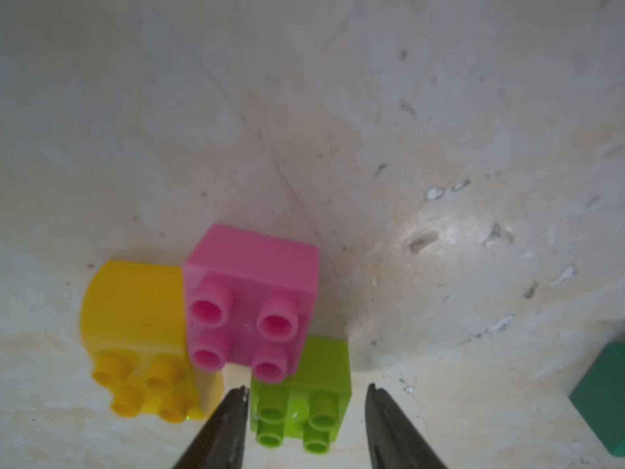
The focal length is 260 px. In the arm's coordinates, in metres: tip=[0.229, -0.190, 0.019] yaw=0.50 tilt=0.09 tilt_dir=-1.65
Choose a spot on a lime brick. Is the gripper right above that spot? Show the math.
Lime brick: at (302, 389)
Going straight down, the gripper lands at: (300, 397)
Offset right in the image ≈ 0.001 m
Offset up in the image ≈ 0.018 m
Image right, in the arm's axes = (cos(yaw), sin(yaw)) = (cos(0.50), sin(0.50)) = (0.878, 0.479)
Image up, in the arm's axes = (-sin(yaw), cos(yaw)) = (-0.479, 0.878)
Move = offset right · image right + offset up · image up = 0.001 · (0.878, 0.479) + 0.018 · (-0.479, 0.878) = (-0.008, 0.016) m
New position = tip + move = (0.229, -0.190) + (-0.008, 0.016) = (0.221, -0.174) m
Distance to move = √((-0.008)² + 0.016²) = 0.018 m
Lined up (within 0.02 m)? 0.018 < 0.02, so yes
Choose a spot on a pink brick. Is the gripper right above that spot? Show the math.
Pink brick: at (248, 292)
Going straight down, the gripper lands at: (300, 397)
Offset right in the image ≈ -0.012 m
Offset up in the image ≈ 0.052 m
Image right, in the arm's axes = (cos(yaw), sin(yaw)) = (cos(0.50), sin(0.50)) = (0.878, 0.479)
Image up, in the arm's axes = (-sin(yaw), cos(yaw)) = (-0.479, 0.878)
Move = offset right · image right + offset up · image up = -0.012 · (0.878, 0.479) + 0.052 · (-0.479, 0.878) = (-0.035, 0.040) m
New position = tip + move = (0.229, -0.190) + (-0.035, 0.040) = (0.194, -0.150) m
Distance to move = √((-0.035)² + 0.040²) = 0.053 m
Lined up (within 0.02 m)? 0.053 ≥ 0.02, so no
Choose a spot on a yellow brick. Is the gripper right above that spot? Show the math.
Yellow brick: at (135, 320)
Going straight down, the gripper lands at: (300, 397)
Offset right in the image ≈ -0.047 m
Offset up in the image ≈ 0.038 m
Image right, in the arm's axes = (cos(yaw), sin(yaw)) = (cos(0.50), sin(0.50)) = (0.878, 0.479)
Image up, in the arm's axes = (-sin(yaw), cos(yaw)) = (-0.479, 0.878)
Move = offset right · image right + offset up · image up = -0.047 · (0.878, 0.479) + 0.038 · (-0.479, 0.878) = (-0.059, 0.011) m
New position = tip + move = (0.229, -0.190) + (-0.059, 0.011) = (0.170, -0.179) m
Distance to move = √((-0.059)² + 0.011²) = 0.060 m
Lined up (within 0.02 m)? 0.060 ≥ 0.02, so no
